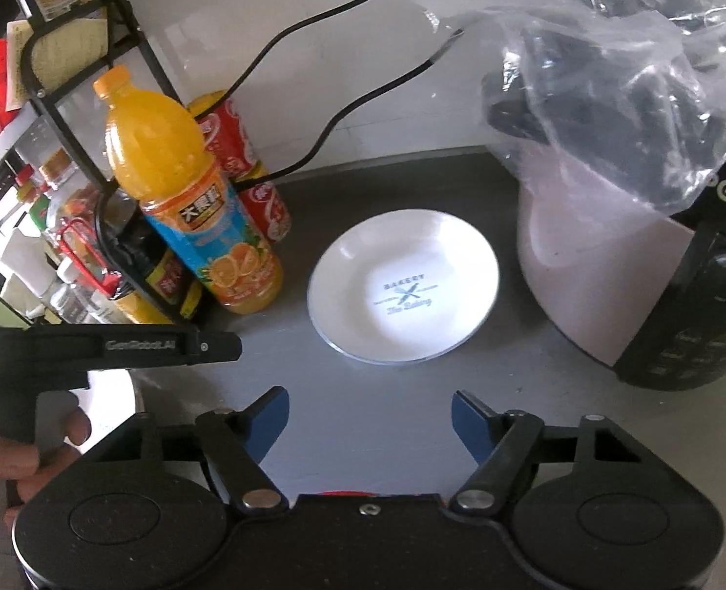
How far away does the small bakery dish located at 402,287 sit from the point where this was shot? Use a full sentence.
The small bakery dish located at 402,287 lies at roughly 13.8 inches from the camera.

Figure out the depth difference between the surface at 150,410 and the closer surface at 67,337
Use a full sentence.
From the viewpoint, the surface at 150,410 is farther than the surface at 67,337 by approximately 9.5 inches.

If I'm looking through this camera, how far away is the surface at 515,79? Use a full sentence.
The distance between the lens and the surface at 515,79 is 6.0 inches.

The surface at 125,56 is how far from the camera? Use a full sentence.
Seen from the camera, the surface at 125,56 lies at a depth of 10.6 inches.

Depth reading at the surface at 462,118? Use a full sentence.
From the lens, the surface at 462,118 is about 14.4 inches away.

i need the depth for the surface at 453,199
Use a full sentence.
The camera is separated from the surface at 453,199 by 16.3 inches.

